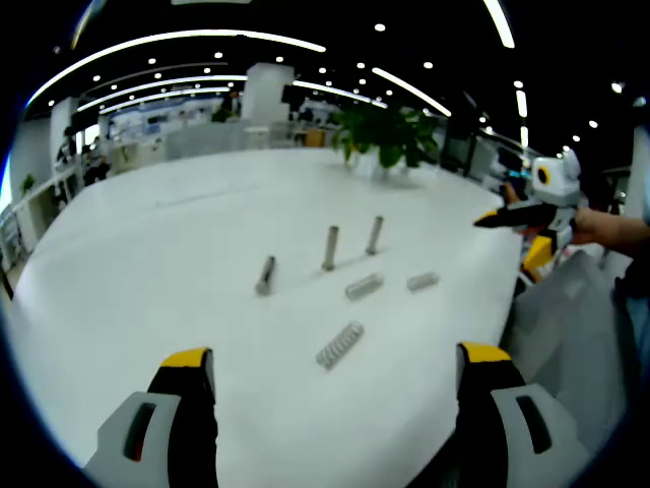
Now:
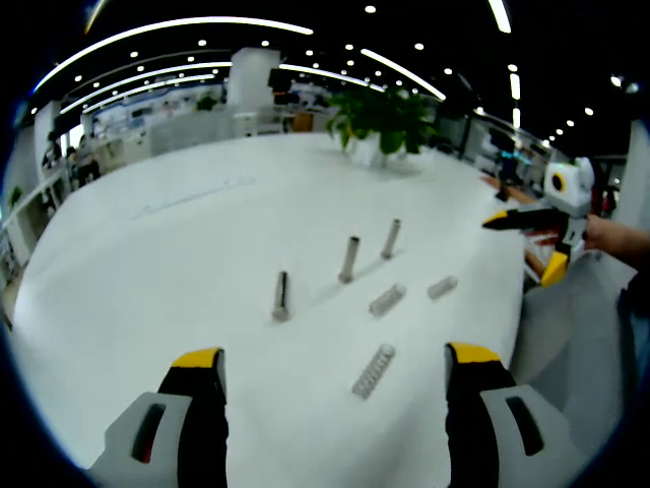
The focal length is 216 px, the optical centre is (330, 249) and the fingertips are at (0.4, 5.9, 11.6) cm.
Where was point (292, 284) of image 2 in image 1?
[278, 268]
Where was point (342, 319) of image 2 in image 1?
[319, 299]
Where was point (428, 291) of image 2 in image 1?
[407, 282]
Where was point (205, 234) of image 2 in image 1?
[207, 226]
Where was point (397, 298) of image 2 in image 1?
[375, 286]
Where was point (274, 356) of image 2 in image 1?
[252, 324]
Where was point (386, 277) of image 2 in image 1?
[367, 268]
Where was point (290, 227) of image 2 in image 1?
[285, 224]
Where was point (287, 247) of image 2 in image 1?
[279, 240]
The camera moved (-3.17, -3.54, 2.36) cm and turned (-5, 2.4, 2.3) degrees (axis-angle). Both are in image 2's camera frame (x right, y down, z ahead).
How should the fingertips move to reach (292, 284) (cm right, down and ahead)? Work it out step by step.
Match in image 1: (278, 268)
Lens distortion: small
Corrected for the turn = (278, 268) rotated by (5, -2.4, -2.3) degrees = (269, 251)
Parallax in y = 251 - 284 = -33 px
Pixels from centre = 251 - 249 = 2 px
Depth = (focal length * move down - pixels from centre * move ahead) / parallax = (216 * (-3.54) - 2 * 2.36) / (-33) = (-764.64 - 4.72) / (-33) = -769.36 / (-33) = 23.3 cm
Right of the camera: about -4.2 cm
Down from the camera: about 3.9 cm
Offset = (right, down, depth) - fingertips = (-4.2, 3.9, 23.3) - (0.4, 5.9, 11.6) = (-4.6, -2.0, 11.7) cm
Between the fingers? no
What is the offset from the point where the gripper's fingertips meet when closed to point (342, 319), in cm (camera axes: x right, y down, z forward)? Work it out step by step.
Match in image 1: (319, 299)
Lens distortion: small
Corrected for the turn = (319, 299) rotated by (5, -2.4, -2.3) degrees = (312, 280)
Parallax in y = 280 - 319 = -39 px
Pixels from centre = 280 - 249 = 31 px
Depth = (focal length * move down - pixels from centre * move ahead) / parallax = (216 * (-3.54) - 31 * 2.36) / (-39) = (-764.64 - 73.16) / (-39) = -837.8 / (-39) = 21.5 cm
Right of the camera: about 1.2 cm
Down from the camera: about 7.3 cm
Offset = (right, down, depth) - fingertips = (1.2, 7.3, 21.5) - (0.4, 5.9, 11.6) = (0.8, 1.4, 9.9) cm
Between the fingers? no
